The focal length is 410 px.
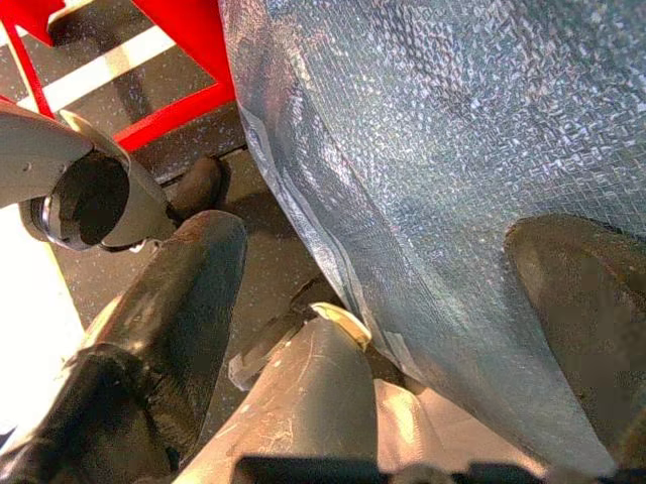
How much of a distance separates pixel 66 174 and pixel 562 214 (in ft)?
1.181

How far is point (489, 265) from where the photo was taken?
0.438ft

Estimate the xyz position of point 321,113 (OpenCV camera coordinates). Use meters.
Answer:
(0.000, -0.056, 0.184)

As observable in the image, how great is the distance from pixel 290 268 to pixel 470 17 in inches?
24.73

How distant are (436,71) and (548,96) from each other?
32mm

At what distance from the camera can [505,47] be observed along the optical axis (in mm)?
91

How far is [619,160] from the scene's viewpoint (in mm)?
86

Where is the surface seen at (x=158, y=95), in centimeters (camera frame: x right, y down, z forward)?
(-30.5, -26.5, 76.1)

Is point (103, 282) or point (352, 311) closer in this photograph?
point (352, 311)

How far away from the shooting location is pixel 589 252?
75 millimetres

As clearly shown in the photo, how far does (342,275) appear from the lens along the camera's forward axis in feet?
1.009

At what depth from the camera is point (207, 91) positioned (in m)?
0.587

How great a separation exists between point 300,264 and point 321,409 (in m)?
0.511

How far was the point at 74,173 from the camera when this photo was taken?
1.108 ft

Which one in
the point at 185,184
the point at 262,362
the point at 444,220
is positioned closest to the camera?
the point at 444,220

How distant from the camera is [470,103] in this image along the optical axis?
107 mm

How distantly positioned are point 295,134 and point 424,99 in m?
0.116

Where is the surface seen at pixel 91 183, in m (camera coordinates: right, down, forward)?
(-0.200, -0.047, 0.352)

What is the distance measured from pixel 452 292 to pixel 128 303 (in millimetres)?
134

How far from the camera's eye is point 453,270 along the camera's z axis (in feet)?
0.508

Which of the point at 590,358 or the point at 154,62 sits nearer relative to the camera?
the point at 590,358

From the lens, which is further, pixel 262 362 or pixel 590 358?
pixel 262 362

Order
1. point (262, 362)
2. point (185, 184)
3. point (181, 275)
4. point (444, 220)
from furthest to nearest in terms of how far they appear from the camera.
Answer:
1. point (185, 184)
2. point (262, 362)
3. point (444, 220)
4. point (181, 275)
